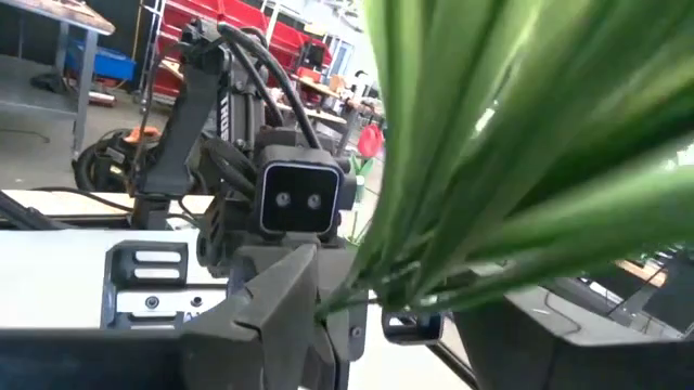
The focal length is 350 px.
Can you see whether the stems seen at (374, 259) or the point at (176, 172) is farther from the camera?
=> The point at (176, 172) is the more distant one.
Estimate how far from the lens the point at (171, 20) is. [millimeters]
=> I'd estimate 3471mm.
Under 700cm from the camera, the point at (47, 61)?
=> Yes
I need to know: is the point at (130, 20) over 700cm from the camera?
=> No
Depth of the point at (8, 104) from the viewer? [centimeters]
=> I'd say 203.9cm.
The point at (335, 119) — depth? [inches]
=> Somewhere near 147.2in.
